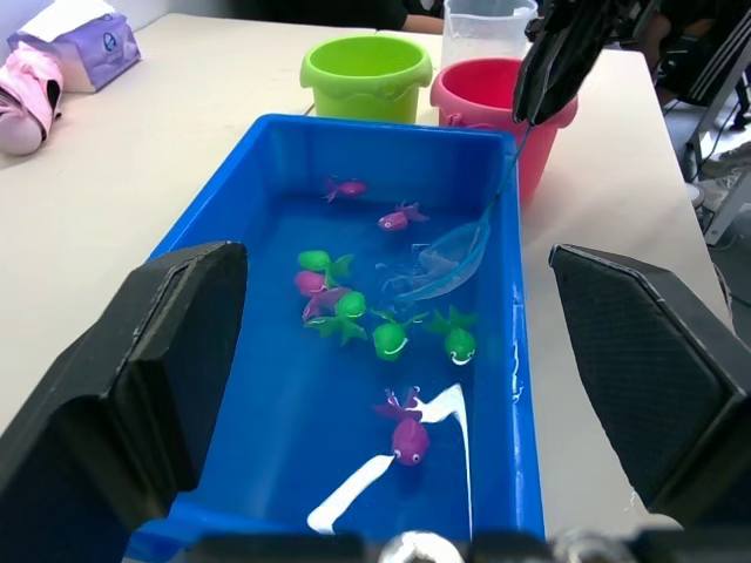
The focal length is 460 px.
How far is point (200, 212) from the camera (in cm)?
25.5
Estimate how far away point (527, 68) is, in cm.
25.4
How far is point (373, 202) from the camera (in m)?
0.351
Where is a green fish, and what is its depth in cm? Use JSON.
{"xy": [460, 345], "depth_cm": 24.5}
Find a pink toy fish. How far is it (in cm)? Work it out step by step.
Location: (394, 222)
Opposite edges: (378, 225), (418, 210)
Span in pixels = √((418 - 378)² + (225 - 210)²) = 43 px
Real span ≈ 3.3 cm
Distance = focal length · real span / span in pixels = 460 · 3.3 / 43 = 35.3 cm
